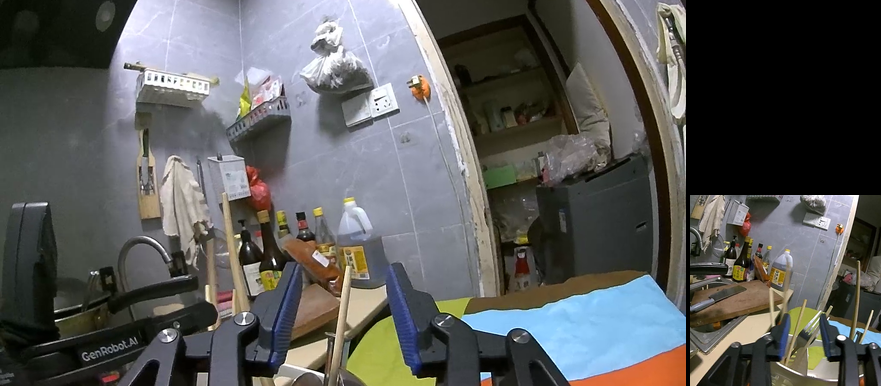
Where along the depth axis is the doorway at column 875, row 267, counting from the camera in millimeters?
1240 mm from the camera.
Where along the depth axis is the cutting board at column 734, row 302, counting from the camera in millimeters?
372 mm from the camera.
Where along the depth axis is the fork at column 812, row 327, counting from the camera in millimeters?
156 mm from the camera.
